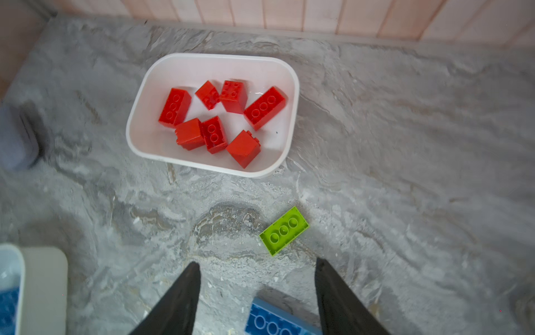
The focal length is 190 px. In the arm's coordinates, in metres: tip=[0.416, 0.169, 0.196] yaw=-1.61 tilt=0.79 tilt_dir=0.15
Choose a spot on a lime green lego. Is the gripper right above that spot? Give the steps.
Lime green lego: pixel (287, 228)
Where the gripper would land: (275, 243)
Error right in the picture ≈ 0.016 m
Error up in the picture ≈ 0.018 m
Picture right, in the arm's axes = (cos(yaw), sin(yaw)) = (cos(-1.61), sin(-1.61)) = (-0.039, -0.999)
Picture up, in the arm's axes = (-sin(yaw), cos(yaw)) = (0.999, -0.039)
Move = error right × picture right + error up × picture up = 0.016 × (-0.039, -0.999) + 0.018 × (0.999, -0.039) = (0.017, -0.017) m
Goal = tip + move = (0.416, 0.169) + (0.017, -0.017) = (0.433, 0.152) m
Length of the move = √(0.017² + (-0.017)²) = 0.024 m
Lined up (within 0.02 m)? 0.024 ≥ 0.02, so no
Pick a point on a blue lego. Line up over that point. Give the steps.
Blue lego: pixel (270, 321)
Where the gripper would land: (275, 243)
Error right in the picture ≈ -0.009 m
Error up in the picture ≈ -0.081 m
Picture right, in the arm's axes = (cos(yaw), sin(yaw)) = (cos(-1.61), sin(-1.61)) = (-0.039, -0.999)
Picture up, in the arm's axes = (-sin(yaw), cos(yaw)) = (0.999, -0.039)
Move = error right × picture right + error up × picture up = -0.009 × (-0.039, -0.999) + (-0.081) × (0.999, -0.039) = (-0.081, 0.012) m
Goal = tip + move = (0.416, 0.169) + (-0.081, 0.012) = (0.335, 0.181) m
Length of the move = √((-0.081)² + 0.012²) = 0.082 m
Lined up before the move (within 0.02 m)? 0.082 ≥ 0.02, so no
